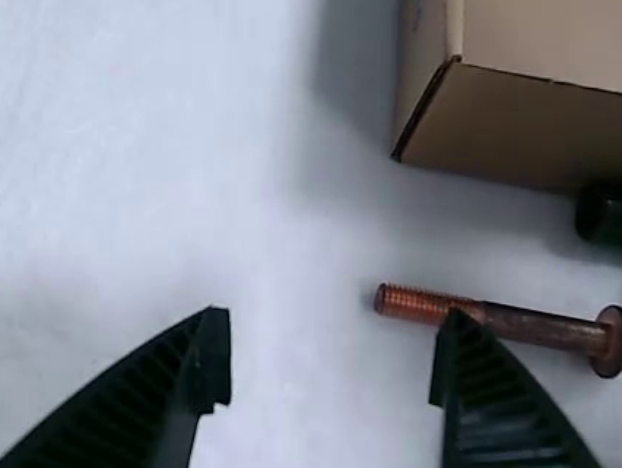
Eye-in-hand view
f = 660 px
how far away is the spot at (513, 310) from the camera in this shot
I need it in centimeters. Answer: About 19 centimeters
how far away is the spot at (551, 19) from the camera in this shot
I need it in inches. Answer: About 10 inches
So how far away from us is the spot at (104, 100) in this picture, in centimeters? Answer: About 22 centimeters
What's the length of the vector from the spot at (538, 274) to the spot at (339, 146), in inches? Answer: About 3 inches
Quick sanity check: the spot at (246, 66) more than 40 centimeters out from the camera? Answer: No
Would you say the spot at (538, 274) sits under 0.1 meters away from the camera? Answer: No
